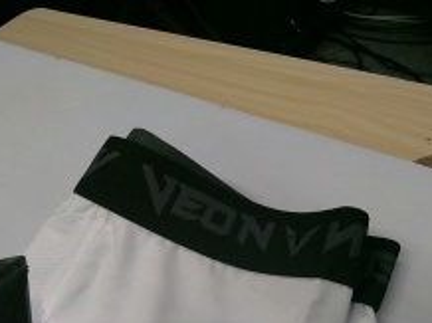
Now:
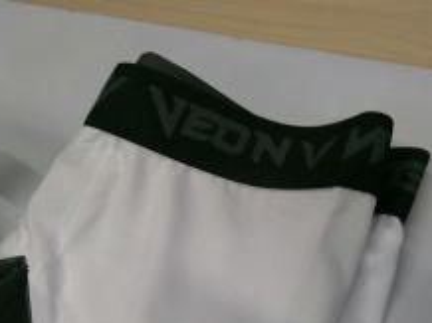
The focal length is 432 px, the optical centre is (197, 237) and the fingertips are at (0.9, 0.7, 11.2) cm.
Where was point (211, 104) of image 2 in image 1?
[200, 184]
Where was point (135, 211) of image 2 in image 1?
[123, 284]
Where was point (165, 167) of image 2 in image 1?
[154, 243]
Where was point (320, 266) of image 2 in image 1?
out of view
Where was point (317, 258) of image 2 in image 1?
out of view
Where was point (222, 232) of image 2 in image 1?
[208, 311]
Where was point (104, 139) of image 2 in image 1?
[94, 211]
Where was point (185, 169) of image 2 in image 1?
[173, 247]
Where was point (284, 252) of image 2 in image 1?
out of view
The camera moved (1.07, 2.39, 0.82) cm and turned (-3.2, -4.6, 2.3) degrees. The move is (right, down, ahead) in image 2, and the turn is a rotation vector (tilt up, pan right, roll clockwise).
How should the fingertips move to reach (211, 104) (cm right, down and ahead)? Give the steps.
Match in image 1: (200, 184)
Lens distortion: small
Without the rotation = (200, 184) rotated by (3.2, 4.6, -2.3) degrees = (232, 158)
Shift in y = 158 - 104 = 54 px
Pixels from centre = 158 - 237 = -79 px
Depth = (focal length × move down - pixels from centre × move ahead) / shift = (432 × 2.39 - (-79) × 0.82) / 54 = (1032.48 - (-64.78)) / 54 = 1097.26 / 54 = 20.3 cm
Right of the camera = (x - centre x) × depth / focal length = (211 - 197) × 20.3 / 432 = 0.7 cm
Down from the camera = (y - centre y) × depth / focal length = (104 - 237) × 20.3 / 432 = -6.2 cm
From the fingertips = (right, down, depth) - fingertips = (0.7, -6.2, 20.3) - (0.9, 0.7, 11.2) = (-0.2, -6.9, 9.1) cm
Would closing now pinch that exact spot? no
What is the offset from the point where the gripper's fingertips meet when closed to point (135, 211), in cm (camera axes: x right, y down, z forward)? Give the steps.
Match in image 1: (123, 284)
Lens distortion: small
Without the rotation = (123, 284) rotated by (3.2, 4.6, -2.3) degrees = (160, 262)
Shift in y = 262 - 211 = 51 px
Pixels from centre = 262 - 237 = 25 px
Depth = (focal length × move down - pixels from centre × move ahead) / shift = (432 × 2.39 - 25 × 0.82) / 51 = (1032.48 - 20.5) / 51 = 1011.98 / 51 = 19.8 cm
Right of the camera = (x - centre x) × depth / focal length = (135 - 197) × 19.8 / 432 = -2.8 cm
Down from the camera = (y - centre y) × depth / focal length = (211 - 237) × 19.8 / 432 = -1.2 cm
From the fingertips = (right, down, depth) - fingertips = (-2.8, -1.2, 19.8) - (0.9, 0.7, 11.2) = (-3.7, -1.9, 8.6) cm
Would closing now pinch that exact spot? no
